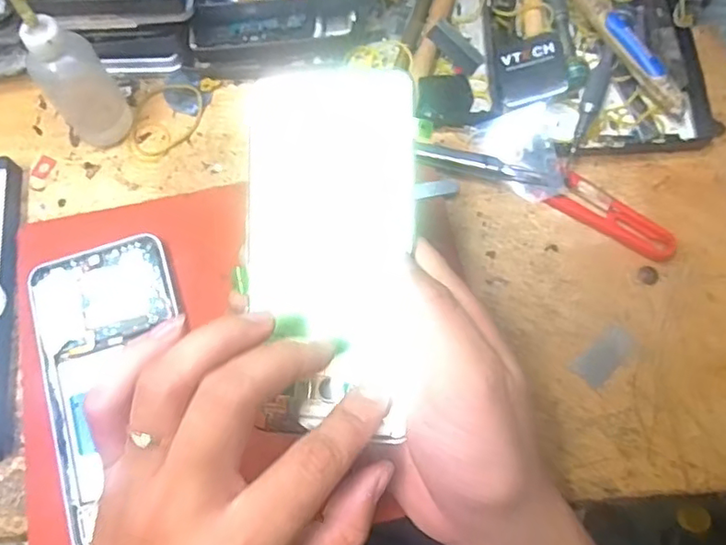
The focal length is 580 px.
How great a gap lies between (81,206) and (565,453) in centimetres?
31.4

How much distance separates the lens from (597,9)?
359 millimetres

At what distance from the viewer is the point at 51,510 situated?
29.2 centimetres

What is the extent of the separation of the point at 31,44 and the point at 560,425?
0.337 m

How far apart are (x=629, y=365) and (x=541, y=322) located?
0.052 meters

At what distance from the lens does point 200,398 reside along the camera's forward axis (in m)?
0.195

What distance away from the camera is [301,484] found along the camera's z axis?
0.202 m

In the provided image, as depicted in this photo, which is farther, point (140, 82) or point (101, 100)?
point (140, 82)

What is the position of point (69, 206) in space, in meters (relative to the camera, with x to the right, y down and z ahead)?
(-0.181, -0.041, 0.353)

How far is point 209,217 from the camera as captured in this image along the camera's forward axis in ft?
1.144

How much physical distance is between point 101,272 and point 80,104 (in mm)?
98

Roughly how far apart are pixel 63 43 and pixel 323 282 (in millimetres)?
186

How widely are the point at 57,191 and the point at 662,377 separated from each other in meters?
0.371

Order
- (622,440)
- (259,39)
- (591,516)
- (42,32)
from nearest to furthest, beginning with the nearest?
(42,32), (622,440), (259,39), (591,516)

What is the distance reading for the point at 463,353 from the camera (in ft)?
0.707

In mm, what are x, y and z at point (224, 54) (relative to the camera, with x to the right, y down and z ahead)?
(-86, -135, 358)

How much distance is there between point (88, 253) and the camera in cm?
32.9

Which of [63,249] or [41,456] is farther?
[63,249]

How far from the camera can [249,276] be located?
0.868ft

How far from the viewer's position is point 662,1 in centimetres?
37.3

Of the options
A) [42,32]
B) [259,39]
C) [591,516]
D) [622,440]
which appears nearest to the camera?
[42,32]

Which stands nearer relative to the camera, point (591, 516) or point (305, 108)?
point (305, 108)

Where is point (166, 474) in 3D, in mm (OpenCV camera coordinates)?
(-67, 68, 195)
